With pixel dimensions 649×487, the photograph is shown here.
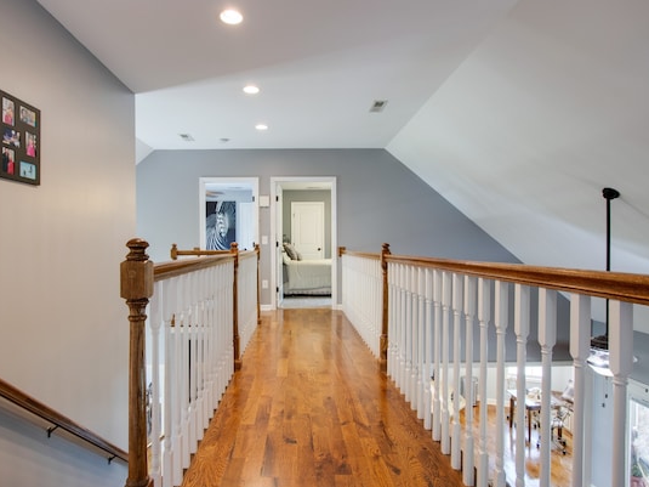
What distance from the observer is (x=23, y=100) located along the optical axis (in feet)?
6.75

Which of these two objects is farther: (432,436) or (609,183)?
(609,183)

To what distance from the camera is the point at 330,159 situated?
5767 millimetres

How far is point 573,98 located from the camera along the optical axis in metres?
2.71

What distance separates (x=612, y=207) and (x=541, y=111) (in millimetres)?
1220

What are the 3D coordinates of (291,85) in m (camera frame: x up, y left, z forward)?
(1.39, 0.30, 3.37)

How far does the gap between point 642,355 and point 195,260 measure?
5137 millimetres

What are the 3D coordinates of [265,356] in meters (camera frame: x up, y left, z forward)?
(-0.98, 0.52, 3.25)

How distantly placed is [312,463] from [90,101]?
2843mm

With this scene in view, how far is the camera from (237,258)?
110 inches

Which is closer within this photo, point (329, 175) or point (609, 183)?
point (609, 183)

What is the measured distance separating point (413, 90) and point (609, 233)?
7.26 feet

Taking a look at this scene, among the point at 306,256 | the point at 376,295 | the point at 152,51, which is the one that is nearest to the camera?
the point at 152,51

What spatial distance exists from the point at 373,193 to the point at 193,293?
449 centimetres

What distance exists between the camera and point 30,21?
6.88 ft

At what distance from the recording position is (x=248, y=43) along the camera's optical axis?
2.63 meters

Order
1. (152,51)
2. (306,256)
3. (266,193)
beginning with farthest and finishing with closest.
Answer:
(306,256) → (266,193) → (152,51)

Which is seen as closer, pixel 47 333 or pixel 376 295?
pixel 47 333

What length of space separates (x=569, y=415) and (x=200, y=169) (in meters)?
6.77

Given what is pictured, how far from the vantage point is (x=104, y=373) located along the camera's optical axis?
9.09ft

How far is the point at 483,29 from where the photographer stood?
2577mm

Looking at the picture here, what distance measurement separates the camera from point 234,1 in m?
2.17

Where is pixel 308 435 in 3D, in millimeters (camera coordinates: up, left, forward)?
(-966, 83, 1889)
